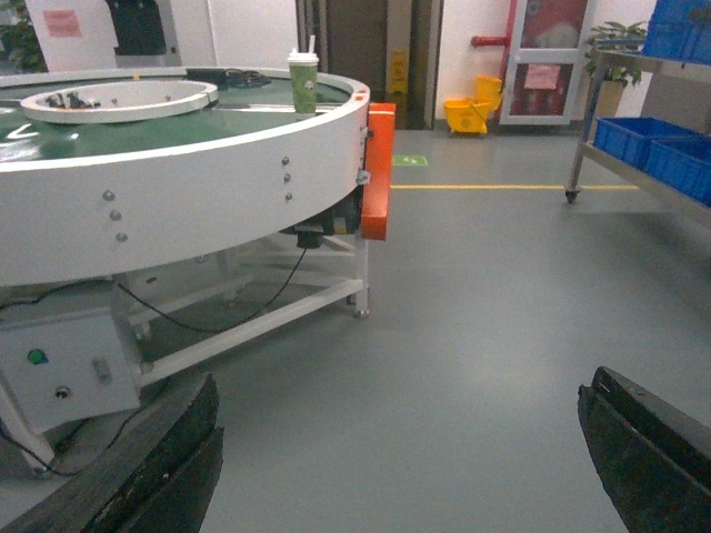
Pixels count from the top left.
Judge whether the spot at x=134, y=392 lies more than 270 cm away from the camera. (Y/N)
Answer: N.
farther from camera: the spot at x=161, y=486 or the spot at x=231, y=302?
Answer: spot at x=231, y=302
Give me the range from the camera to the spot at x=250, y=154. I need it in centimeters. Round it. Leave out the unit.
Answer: 101
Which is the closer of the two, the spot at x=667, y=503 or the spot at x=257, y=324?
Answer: spot at x=667, y=503
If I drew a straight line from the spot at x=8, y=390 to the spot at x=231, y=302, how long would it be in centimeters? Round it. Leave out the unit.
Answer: 91
